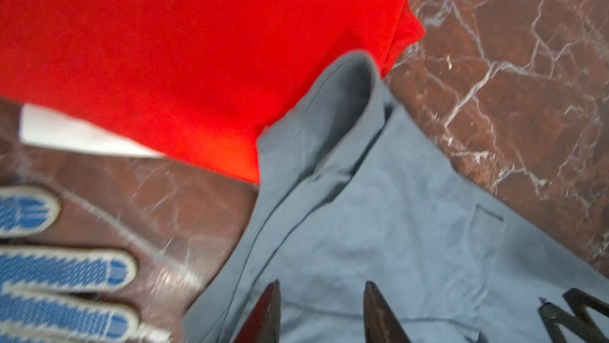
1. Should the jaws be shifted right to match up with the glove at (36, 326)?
no
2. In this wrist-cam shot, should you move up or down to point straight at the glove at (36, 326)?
down
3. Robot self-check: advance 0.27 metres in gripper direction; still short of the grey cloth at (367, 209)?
no
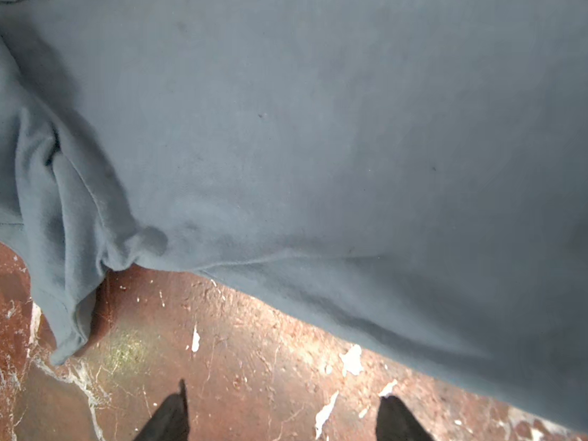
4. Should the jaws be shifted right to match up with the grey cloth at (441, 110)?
yes
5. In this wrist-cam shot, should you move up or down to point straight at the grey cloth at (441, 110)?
up
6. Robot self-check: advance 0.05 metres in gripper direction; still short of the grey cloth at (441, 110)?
yes
